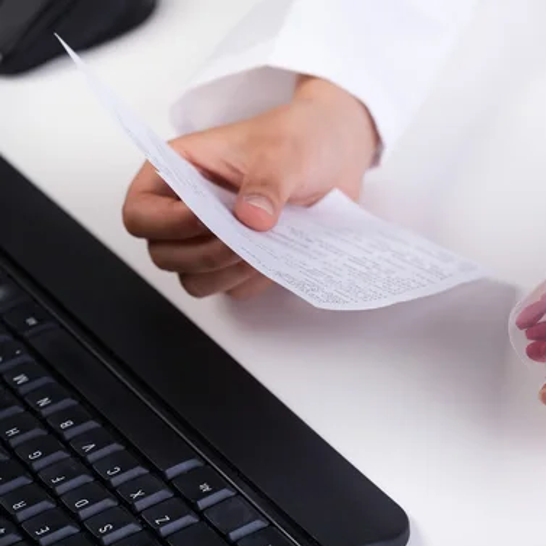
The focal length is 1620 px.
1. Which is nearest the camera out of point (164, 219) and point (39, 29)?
Point (164, 219)
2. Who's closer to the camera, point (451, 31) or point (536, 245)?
Point (536, 245)
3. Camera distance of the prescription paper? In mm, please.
About 831 mm
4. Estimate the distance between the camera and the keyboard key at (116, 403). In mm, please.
About 752 mm
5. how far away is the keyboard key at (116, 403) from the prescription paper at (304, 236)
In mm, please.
About 139 mm
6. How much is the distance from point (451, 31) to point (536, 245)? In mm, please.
About 200 mm
